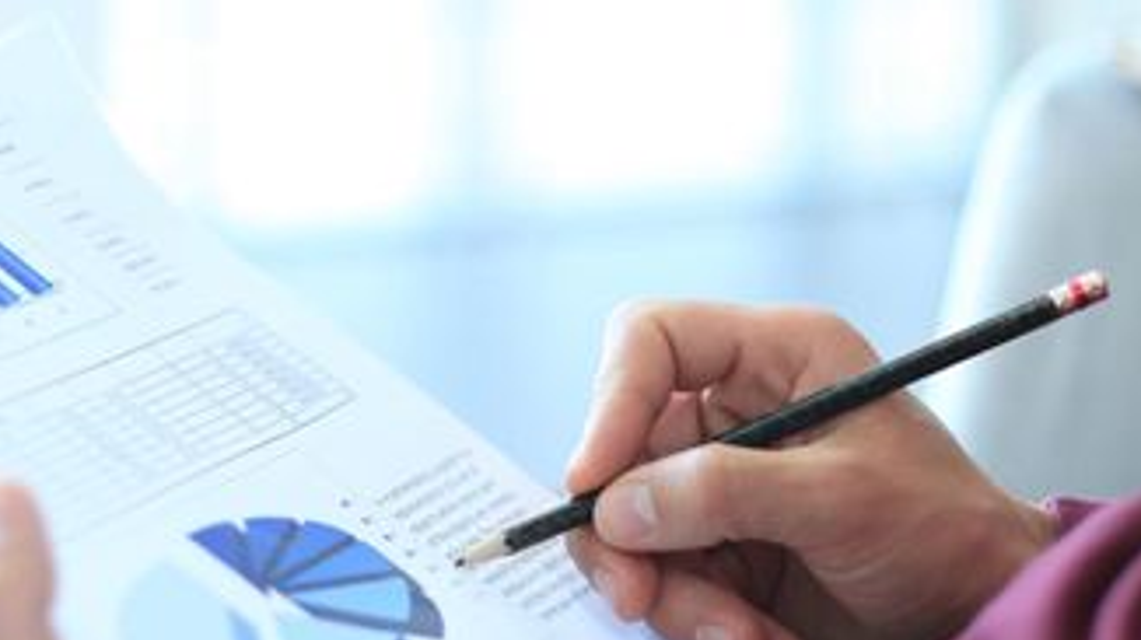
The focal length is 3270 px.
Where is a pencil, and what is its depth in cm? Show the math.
Position in the image: (827, 403)
Edges: (456, 564), (1107, 285)
Apparent size = sqrt((1107 - 456)**2 + (564 - 285)**2) = 708 px
Physical size ~ 18.4 cm
Depth = focal length * physical size / apparent size = 3270 * 18.4 / 708 = 85.0 cm
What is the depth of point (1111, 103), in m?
1.085
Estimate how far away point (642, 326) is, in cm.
87.7
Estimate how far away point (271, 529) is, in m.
0.791
